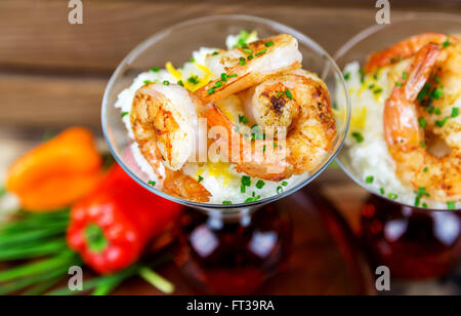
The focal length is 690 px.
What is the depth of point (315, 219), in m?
0.374
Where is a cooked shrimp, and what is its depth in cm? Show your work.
Position in the image: (286, 112)
Opposite edges: (232, 162), (328, 93)
Size in pixels = √((328 - 232)² + (162 - 93)²) = 118 px
Real size ≈ 4.8 cm
Distance from the camera = focal length · real size / size in pixels = 690 · 4.8 / 118 = 28.1 cm
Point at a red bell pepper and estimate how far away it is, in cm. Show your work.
Position in the image: (118, 223)
Opposite edges: (76, 250), (158, 196)
Size in pixels = √((158 - 76)² + (250 - 196)²) = 98 px
Real size ≈ 5.3 cm
Distance from the camera = focal length · real size / size in pixels = 690 · 5.3 / 98 = 37.3 cm
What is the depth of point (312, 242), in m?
0.367
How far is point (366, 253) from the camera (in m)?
0.363
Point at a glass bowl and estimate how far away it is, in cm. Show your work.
Position in the image: (178, 54)
Opposite edges: (102, 102), (338, 69)
Size in pixels = √((338 - 102)² + (102 - 69)²) = 238 px
Real size ≈ 11.2 cm
Distance from the camera = focal length · real size / size in pixels = 690 · 11.2 / 238 = 32.5 cm
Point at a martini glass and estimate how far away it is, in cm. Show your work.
Position in the image: (221, 227)
Opposite edges: (199, 20), (240, 292)
Size in pixels = √((240 - 199)² + (292 - 20)²) = 275 px
Real size ≈ 13.5 cm
Distance from the camera = focal length · real size / size in pixels = 690 · 13.5 / 275 = 33.9 cm
